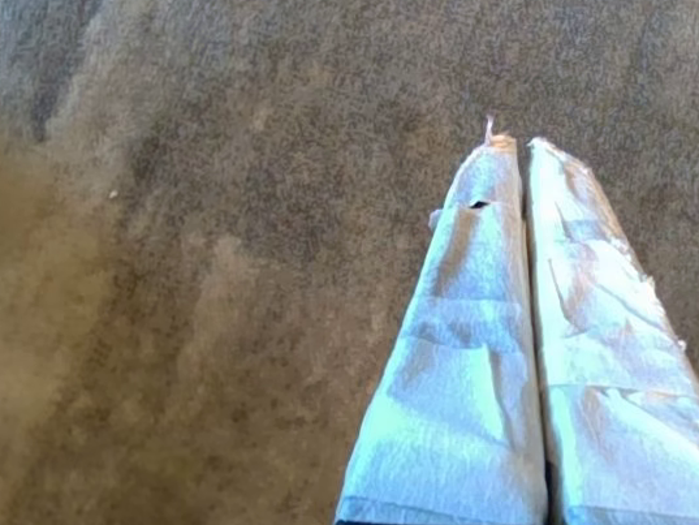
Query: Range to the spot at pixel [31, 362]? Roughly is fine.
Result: 655 millimeters
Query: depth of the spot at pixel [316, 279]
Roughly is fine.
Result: 653 millimeters
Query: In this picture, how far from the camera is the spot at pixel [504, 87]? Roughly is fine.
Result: 669 millimeters
